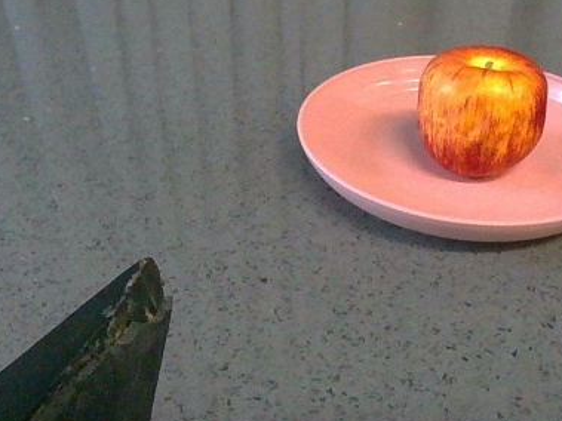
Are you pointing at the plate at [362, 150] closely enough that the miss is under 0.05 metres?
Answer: no
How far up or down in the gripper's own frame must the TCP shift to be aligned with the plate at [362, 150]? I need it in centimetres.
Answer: Move the gripper 11.2 centimetres down.
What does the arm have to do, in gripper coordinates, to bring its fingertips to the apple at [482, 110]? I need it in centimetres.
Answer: Move 5.8 centimetres right, 6.3 centimetres down and 18.3 centimetres forward.
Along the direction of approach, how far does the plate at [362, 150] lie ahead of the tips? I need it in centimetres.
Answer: Still 22.7 centimetres.
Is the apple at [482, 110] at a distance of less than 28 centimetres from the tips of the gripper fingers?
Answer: yes
